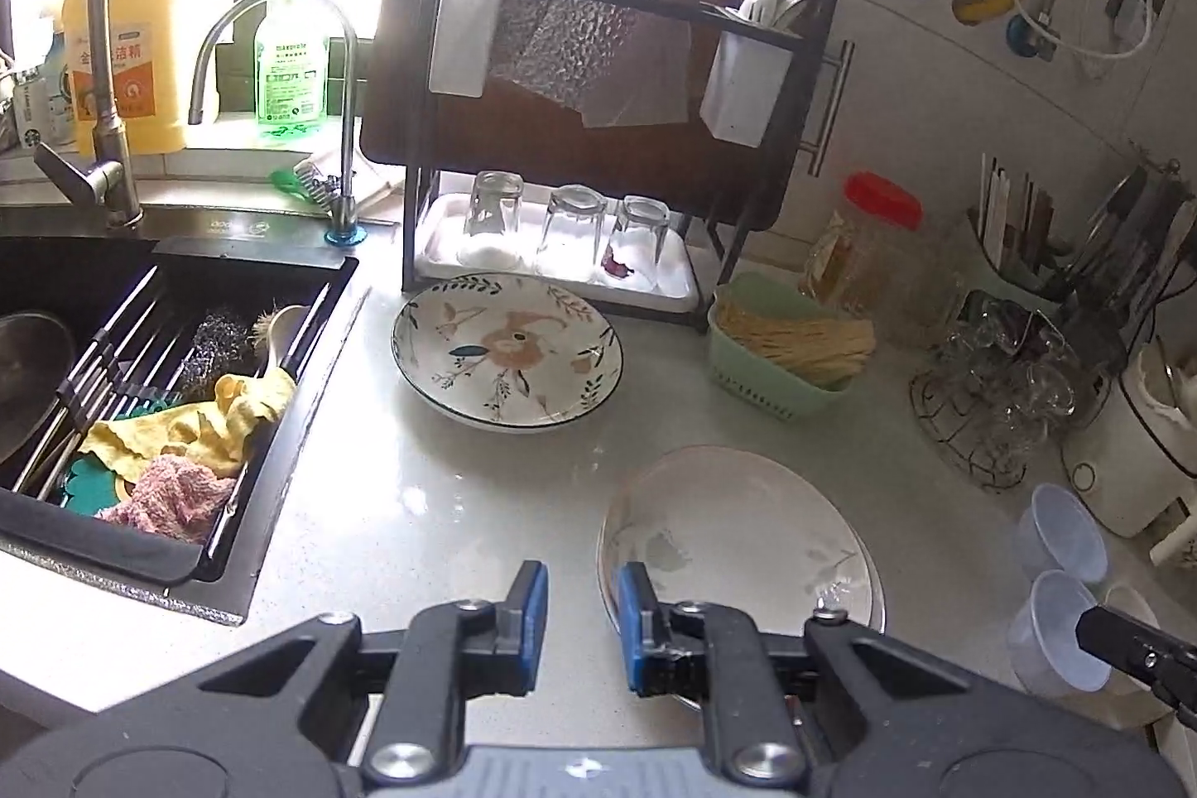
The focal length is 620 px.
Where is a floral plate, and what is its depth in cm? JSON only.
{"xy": [497, 352], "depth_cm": 50.0}
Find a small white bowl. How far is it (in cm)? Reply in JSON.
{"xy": [1040, 539], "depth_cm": 44.0}
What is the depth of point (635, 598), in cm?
12.1
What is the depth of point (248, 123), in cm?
63.3
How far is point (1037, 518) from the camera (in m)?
0.490
